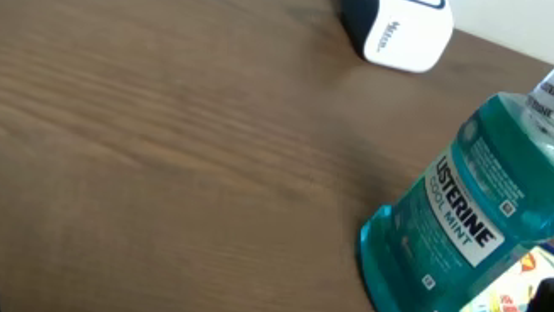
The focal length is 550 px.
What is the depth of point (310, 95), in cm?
44.6
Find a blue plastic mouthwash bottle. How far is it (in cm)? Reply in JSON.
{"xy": [505, 183], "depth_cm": 24.2}
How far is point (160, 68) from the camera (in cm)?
39.4
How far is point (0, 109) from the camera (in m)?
0.309
